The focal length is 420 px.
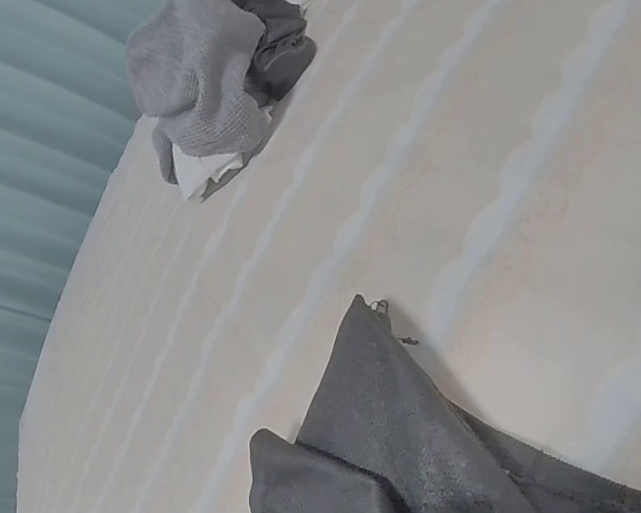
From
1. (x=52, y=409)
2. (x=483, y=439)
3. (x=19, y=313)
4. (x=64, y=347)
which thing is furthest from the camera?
(x=19, y=313)

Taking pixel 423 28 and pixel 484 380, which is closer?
pixel 484 380

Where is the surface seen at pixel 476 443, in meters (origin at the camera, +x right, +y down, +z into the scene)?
(0.050, 0.056, 0.117)

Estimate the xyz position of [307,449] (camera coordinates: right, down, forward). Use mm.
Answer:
(-6, 80, 164)

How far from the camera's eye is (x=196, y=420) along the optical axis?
26.2 cm

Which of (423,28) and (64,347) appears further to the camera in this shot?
(64,347)

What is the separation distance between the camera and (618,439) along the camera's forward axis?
9.5 cm

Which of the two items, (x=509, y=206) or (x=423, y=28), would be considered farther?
(x=423, y=28)

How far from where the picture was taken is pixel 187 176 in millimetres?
392

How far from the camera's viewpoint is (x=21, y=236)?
1331 mm

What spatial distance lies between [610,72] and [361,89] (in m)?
0.158

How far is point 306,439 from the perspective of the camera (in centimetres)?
16.7

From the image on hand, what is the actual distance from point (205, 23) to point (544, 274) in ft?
1.095

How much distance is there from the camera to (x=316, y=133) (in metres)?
0.298

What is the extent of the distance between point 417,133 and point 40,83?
1.469 m

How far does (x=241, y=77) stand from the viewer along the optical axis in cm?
33.0

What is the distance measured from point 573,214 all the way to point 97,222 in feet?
3.724

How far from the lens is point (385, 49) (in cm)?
28.1

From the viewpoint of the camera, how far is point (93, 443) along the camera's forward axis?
0.426m

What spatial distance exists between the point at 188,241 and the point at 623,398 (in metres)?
0.370

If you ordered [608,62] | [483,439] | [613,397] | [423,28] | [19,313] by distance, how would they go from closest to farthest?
[613,397] < [483,439] < [608,62] < [423,28] < [19,313]

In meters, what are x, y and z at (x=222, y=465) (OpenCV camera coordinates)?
(-0.059, 0.119, 0.220)

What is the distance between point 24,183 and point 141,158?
782 millimetres
